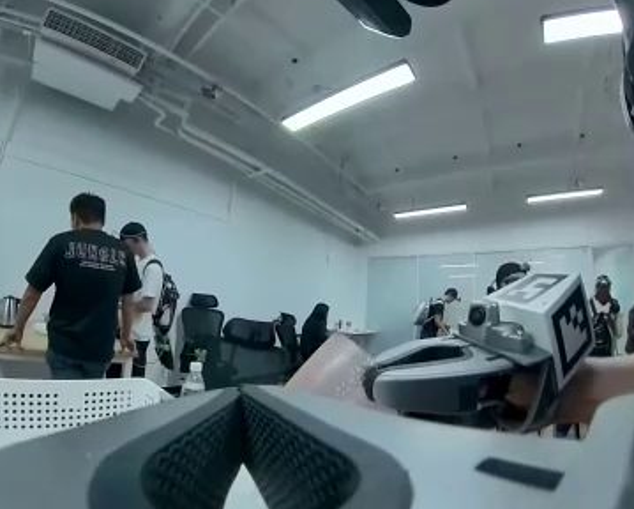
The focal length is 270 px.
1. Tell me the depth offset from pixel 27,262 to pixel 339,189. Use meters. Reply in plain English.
Pixel 339,189 is farther by 4.00 metres.
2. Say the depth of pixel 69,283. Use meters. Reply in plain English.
The depth is 0.84 metres.
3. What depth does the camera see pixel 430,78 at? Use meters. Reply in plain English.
Roughly 2.89 metres from the viewpoint.
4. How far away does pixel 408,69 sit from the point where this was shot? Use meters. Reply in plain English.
About 1.81 metres.
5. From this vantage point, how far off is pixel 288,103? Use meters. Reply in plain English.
Pixel 288,103 sits about 3.29 metres away.
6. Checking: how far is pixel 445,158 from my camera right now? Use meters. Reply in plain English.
Depth: 4.75 metres.
